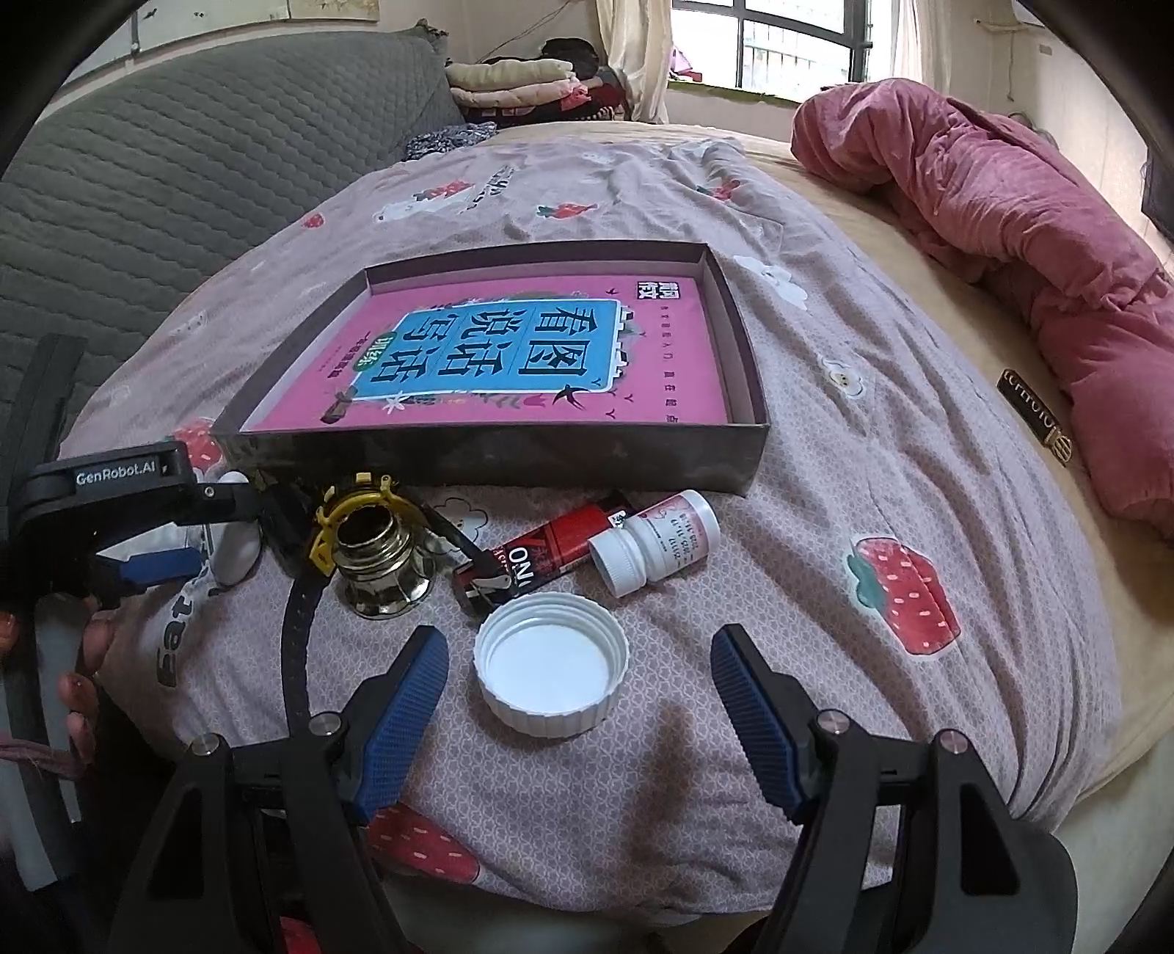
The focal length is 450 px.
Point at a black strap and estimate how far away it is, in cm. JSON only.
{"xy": [307, 588], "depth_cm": 17.5}
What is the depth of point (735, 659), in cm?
10.1
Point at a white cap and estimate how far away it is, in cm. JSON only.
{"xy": [548, 654], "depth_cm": 15.0}
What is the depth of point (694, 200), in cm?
47.7
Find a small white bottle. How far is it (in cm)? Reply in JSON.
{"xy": [674, 534], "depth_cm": 16.3}
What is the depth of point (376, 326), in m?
0.310
